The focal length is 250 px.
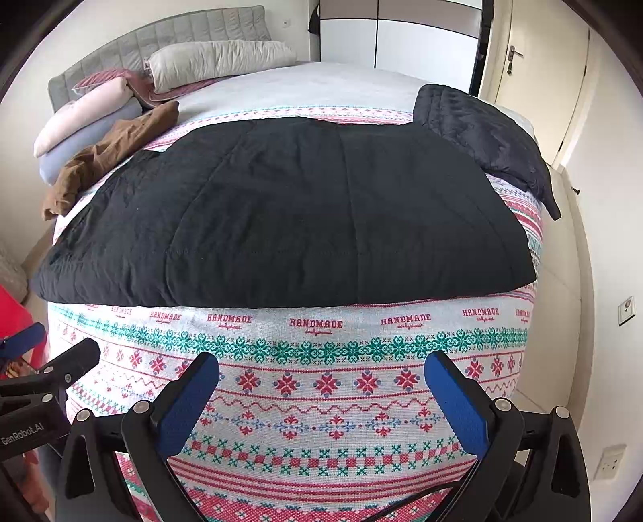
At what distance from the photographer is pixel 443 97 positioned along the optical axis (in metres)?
0.47

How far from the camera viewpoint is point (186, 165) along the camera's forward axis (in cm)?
25.3

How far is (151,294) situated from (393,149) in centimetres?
31.7

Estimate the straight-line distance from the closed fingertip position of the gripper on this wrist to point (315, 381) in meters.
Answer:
0.05

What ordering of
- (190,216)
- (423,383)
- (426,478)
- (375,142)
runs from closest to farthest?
(426,478) → (423,383) → (190,216) → (375,142)

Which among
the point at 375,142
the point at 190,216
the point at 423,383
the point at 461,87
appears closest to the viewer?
the point at 423,383

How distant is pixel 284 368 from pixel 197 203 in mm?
161

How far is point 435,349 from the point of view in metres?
0.17

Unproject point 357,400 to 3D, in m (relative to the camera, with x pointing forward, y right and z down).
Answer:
(0.154, 0.023, 0.081)

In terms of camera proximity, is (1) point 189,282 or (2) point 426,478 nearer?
(2) point 426,478

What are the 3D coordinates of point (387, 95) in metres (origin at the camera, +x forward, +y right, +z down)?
(0.644, 0.217, -0.618)

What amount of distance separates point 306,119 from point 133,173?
12.74 inches

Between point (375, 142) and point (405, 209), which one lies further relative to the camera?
point (375, 142)

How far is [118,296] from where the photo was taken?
0.18 meters

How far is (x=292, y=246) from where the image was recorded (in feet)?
0.57

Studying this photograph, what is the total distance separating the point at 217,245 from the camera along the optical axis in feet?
0.57

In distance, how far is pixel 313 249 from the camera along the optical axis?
0.17m

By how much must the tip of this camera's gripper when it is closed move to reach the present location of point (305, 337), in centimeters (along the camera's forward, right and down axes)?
(5.3, -1.4, 0.6)

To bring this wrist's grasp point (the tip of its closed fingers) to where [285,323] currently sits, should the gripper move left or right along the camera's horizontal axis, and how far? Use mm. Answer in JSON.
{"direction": "left", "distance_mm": 29}

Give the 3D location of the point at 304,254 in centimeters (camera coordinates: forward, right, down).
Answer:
(17.0, -1.2, -1.8)

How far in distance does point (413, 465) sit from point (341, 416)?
0.06 metres

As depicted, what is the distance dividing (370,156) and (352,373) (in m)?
0.24

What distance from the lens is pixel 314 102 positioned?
55.4 centimetres

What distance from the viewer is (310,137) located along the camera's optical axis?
29.1 centimetres

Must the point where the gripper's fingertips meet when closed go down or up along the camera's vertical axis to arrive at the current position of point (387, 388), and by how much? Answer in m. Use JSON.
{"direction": "down", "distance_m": 0.038}

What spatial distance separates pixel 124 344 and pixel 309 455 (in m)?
0.20

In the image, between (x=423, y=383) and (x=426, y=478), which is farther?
(x=423, y=383)
